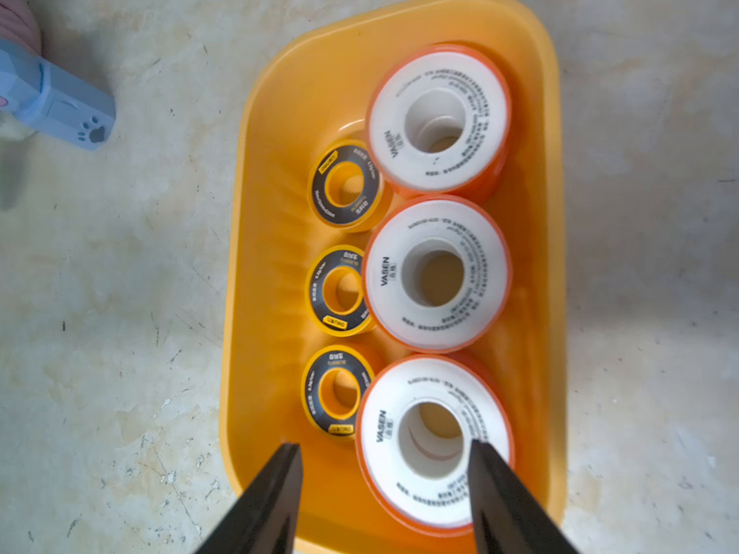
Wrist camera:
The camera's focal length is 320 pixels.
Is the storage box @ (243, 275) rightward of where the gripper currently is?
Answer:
no
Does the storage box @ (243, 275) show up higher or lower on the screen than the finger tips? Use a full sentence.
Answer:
The storage box @ (243, 275) is higher in the image.
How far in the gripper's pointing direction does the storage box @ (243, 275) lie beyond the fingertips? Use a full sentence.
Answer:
For the fingertips to be even with the storage box @ (243, 275), the arm must advance 3.9 inches.
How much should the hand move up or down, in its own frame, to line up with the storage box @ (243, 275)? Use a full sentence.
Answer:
In the eye-in-hand camera, the up/down gap between the gripper's aim and the storage box @ (243, 275) is 0.3 inches up.
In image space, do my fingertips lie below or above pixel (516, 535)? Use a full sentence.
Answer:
In the picture, the fingertips are above pixel (516, 535).
